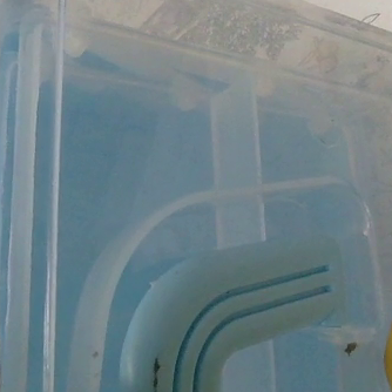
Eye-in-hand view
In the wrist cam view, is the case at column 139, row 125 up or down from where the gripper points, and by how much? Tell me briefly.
Around 42 mm up, I think.
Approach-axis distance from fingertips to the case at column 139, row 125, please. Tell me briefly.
Looks like 17 mm.
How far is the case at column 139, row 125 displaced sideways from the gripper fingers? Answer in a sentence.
I'd say 6 mm to the left.
